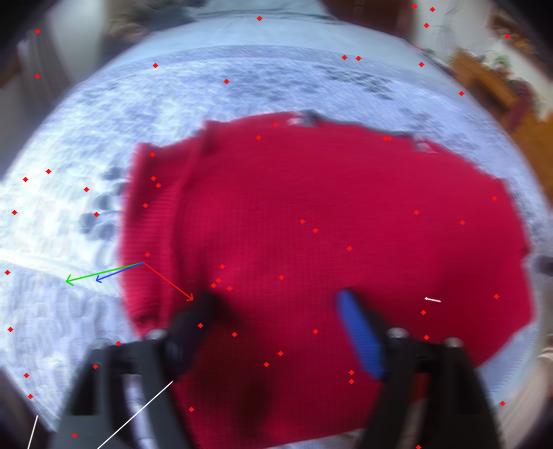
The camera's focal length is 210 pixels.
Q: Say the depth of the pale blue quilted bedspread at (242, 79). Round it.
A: 29 centimetres
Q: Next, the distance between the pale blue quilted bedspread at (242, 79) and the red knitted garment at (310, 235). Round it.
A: 32 centimetres
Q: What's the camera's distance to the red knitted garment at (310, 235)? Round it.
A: 13 centimetres
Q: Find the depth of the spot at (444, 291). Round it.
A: 12 centimetres
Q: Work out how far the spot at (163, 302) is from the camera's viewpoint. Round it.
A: 10 centimetres
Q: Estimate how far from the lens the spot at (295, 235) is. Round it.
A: 13 centimetres
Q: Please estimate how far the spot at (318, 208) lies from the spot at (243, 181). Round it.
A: 6 centimetres
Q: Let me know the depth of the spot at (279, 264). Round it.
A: 12 centimetres
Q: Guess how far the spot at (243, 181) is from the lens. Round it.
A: 15 centimetres
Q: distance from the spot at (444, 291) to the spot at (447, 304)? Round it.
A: 1 centimetre
